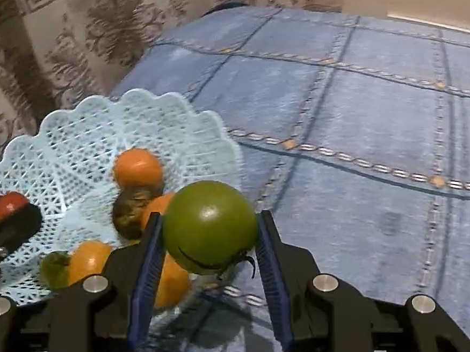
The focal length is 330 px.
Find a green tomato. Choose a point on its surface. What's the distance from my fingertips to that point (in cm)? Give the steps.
Where the fingertips would meet: at (213, 227), depth ≈ 12.9 cm
Green tomato: at (211, 234), depth ≈ 10.3 cm
Forward = object depth - fingertip depth = 10.3 - 12.9 = -2.6 cm
Right of the fingertips ≈ -0.1 cm
Down from the fingertips ≈ -0.5 cm
Total distance = √(forward² + right² + down²) = √((-2.6)² + (-0.1)² + (-0.5)²) = 2.6 cm
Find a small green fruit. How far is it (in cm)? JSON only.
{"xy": [53, 269], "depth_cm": 19.2}
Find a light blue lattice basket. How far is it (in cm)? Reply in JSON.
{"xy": [63, 153], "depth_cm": 27.6}
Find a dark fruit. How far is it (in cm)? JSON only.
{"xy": [130, 210], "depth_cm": 21.1}
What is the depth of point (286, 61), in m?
0.35
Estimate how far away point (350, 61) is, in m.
0.33
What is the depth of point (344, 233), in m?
0.20
